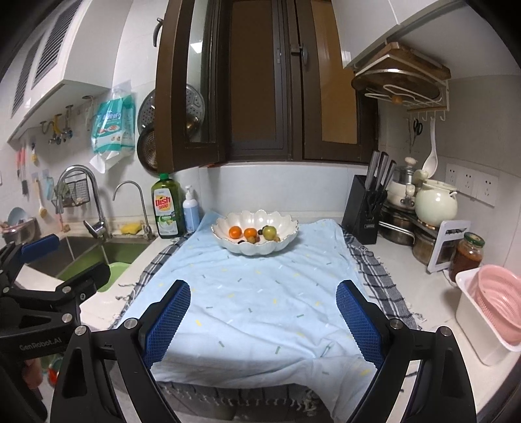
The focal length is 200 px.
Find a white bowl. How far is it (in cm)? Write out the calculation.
Location: (286, 226)
Edge pixels: (214, 234), (297, 231)
Size in the image = sqrt((297 - 214)^2 + (234 - 231)^2) = 83 px
Physical size ≈ 27.2 cm
Distance from the camera = focal length * physical size / size in the image = 200 * 27.2 / 83 = 65.5 cm
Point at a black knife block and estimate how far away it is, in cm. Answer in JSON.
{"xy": [357, 221], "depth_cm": 64.2}
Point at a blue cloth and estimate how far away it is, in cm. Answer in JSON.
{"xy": [263, 320], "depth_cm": 35.6}
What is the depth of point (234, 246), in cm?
55.4
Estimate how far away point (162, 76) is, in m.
0.370
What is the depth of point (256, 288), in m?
0.456
